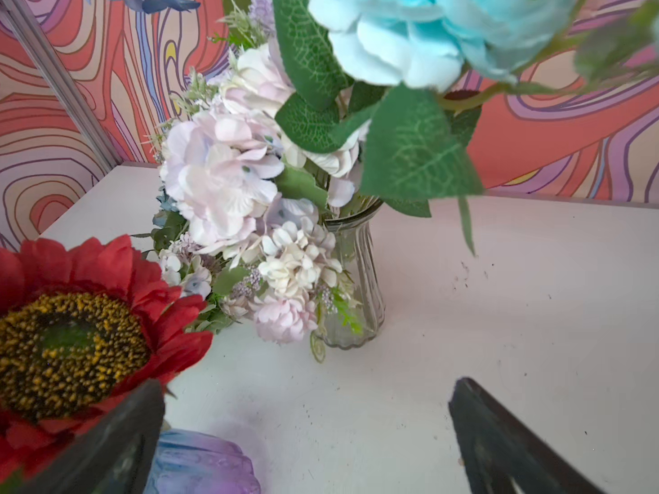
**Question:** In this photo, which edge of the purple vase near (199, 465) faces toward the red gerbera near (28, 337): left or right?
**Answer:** left

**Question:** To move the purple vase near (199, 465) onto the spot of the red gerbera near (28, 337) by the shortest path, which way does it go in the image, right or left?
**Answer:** left

